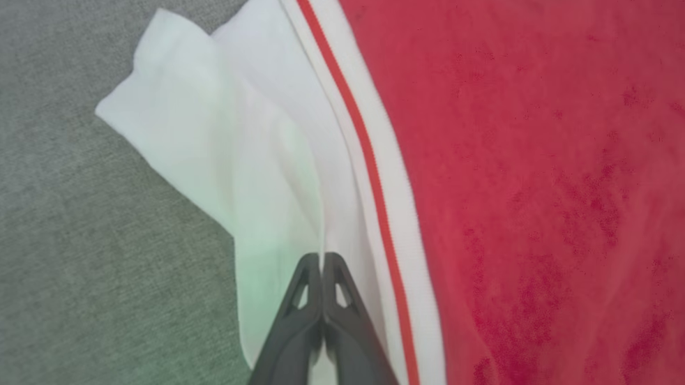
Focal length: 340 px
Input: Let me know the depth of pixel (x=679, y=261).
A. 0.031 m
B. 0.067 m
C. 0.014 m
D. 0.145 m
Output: D.
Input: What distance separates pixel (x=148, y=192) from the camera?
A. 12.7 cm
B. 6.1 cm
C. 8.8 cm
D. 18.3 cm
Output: A.
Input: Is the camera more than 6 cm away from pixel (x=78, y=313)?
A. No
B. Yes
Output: B.
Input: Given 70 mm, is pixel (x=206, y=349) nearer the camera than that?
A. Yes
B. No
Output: B.
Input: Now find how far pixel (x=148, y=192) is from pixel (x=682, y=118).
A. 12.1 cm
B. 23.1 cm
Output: B.
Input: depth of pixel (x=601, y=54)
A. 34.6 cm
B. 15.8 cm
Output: B.
